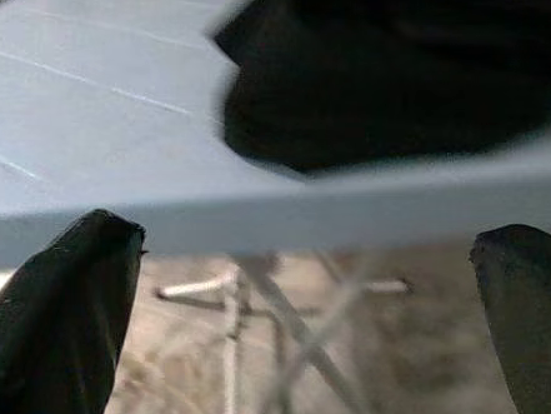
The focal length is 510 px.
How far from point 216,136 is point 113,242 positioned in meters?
0.183

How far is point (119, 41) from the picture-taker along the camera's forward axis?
418 millimetres

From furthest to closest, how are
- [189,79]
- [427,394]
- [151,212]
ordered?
1. [427,394]
2. [189,79]
3. [151,212]

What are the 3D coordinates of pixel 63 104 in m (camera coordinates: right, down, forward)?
(-0.135, -0.065, 0.318)

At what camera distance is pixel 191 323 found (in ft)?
3.600

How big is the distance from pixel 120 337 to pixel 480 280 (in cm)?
7.0

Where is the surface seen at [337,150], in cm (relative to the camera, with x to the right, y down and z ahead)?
(3.0, -2.7, 24.5)

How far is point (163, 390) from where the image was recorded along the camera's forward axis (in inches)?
38.12

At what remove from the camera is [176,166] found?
24.2 cm

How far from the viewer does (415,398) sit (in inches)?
36.39

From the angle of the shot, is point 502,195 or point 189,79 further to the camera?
point 189,79

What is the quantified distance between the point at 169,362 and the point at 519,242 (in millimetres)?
1014

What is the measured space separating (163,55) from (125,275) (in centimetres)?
31.9

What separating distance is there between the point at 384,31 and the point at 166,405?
868mm

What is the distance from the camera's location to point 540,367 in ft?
0.257

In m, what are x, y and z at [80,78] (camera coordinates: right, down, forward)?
(-0.137, -0.090, 0.354)

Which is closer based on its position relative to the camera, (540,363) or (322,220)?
(540,363)

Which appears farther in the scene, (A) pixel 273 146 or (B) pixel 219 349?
(B) pixel 219 349

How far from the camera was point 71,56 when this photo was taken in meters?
0.395

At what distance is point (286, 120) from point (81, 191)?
0.343 feet

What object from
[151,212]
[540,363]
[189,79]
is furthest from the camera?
[189,79]

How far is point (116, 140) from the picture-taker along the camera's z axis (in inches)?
10.60

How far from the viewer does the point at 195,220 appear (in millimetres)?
250
